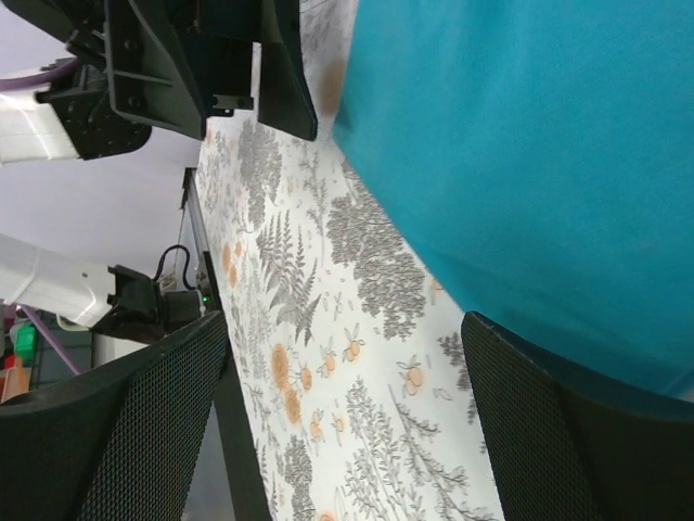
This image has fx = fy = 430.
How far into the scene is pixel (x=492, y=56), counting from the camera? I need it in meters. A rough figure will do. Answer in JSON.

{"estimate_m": 0.17}

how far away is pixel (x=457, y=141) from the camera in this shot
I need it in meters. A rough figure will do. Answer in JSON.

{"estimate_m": 0.19}

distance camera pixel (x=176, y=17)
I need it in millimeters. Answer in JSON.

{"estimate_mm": 252}

